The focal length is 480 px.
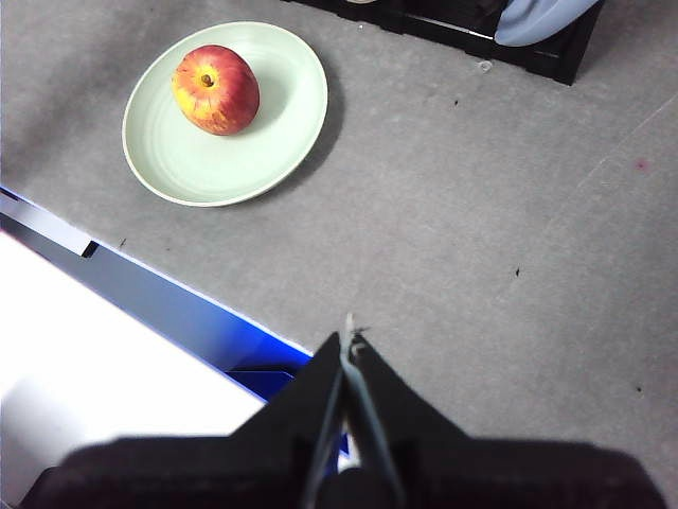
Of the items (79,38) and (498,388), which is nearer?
(498,388)

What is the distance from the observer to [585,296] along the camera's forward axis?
0.360 meters

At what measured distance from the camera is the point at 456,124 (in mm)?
427

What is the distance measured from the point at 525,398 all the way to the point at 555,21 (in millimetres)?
265

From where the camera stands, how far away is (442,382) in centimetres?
35.8

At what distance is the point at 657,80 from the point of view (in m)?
0.406

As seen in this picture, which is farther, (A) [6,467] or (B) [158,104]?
(B) [158,104]

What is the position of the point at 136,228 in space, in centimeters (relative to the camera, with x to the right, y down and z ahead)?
(-19.7, -2.3, 44.7)

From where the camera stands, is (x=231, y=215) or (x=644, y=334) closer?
(x=644, y=334)

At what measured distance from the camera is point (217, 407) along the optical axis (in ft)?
1.240

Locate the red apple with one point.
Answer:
[217, 89]

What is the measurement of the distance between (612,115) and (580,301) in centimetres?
16.6

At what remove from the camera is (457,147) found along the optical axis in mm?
419

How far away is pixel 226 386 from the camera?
0.384 metres

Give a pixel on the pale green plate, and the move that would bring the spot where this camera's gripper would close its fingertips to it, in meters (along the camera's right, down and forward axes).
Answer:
[192, 163], offset (-0.147, -0.111, 0.321)

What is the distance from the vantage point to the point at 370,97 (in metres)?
0.453

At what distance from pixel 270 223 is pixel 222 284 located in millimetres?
68

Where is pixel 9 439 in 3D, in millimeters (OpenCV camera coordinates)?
(-282, 155, 396)

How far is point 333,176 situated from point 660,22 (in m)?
0.322
